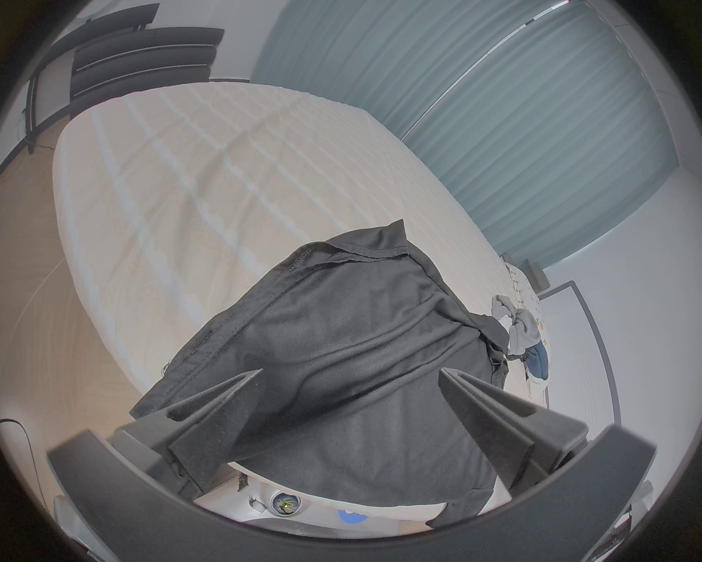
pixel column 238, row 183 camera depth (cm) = 21.5
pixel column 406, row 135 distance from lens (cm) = 117.3
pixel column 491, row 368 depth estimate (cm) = 37.1
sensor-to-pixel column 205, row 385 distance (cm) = 10.8
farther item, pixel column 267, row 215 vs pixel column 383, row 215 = pixel column 383, row 215
